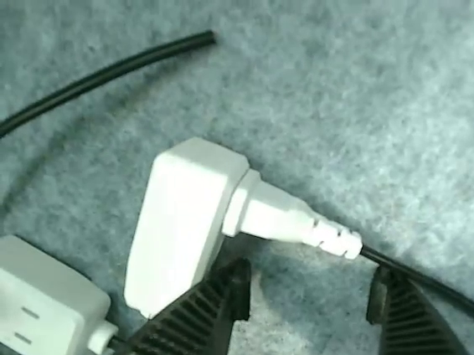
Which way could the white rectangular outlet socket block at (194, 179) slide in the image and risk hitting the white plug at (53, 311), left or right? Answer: Left
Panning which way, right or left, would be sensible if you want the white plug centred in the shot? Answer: Left
